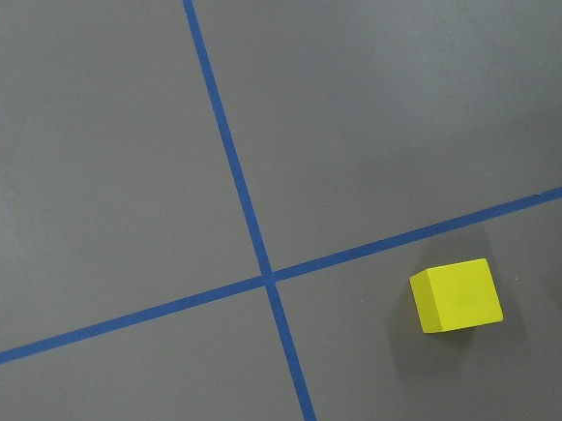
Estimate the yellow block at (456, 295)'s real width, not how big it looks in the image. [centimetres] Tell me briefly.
To fit around the yellow block at (456, 295), the fingers should spread 6.4 centimetres.
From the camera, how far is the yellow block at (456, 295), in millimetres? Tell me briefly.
The yellow block at (456, 295) appears at a camera distance of 359 millimetres.
